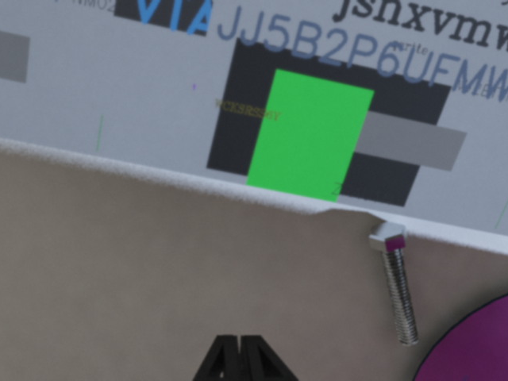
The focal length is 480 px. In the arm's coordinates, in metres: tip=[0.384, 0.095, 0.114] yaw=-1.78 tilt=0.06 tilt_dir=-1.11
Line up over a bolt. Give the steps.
Bolt: at (396, 277)
Going straight down, the gripper lands at: (230, 304)
Gap right in the image ≈ 0.039 m
Gap up in the image ≈ 0.011 m
Image right, in the arm's axes = (cos(yaw), sin(yaw)) = (cos(-1.78), sin(-1.78)) = (-0.208, -0.978)
Image up, in the arm's axes = (-sin(yaw), cos(yaw)) = (0.978, -0.208)
Move = gap right · image right + gap up · image up = 0.039 · (-0.208, -0.978) + 0.011 · (0.978, -0.208) = (0.003, -0.040) m
Goal = tip + move = (0.384, 0.095) + (0.003, -0.040) = (0.387, 0.055) m
Distance to move = √(0.003² + (-0.040)²) = 0.040 m
Lined up already (within 0.02 m)? 0.040 ≥ 0.02, so no
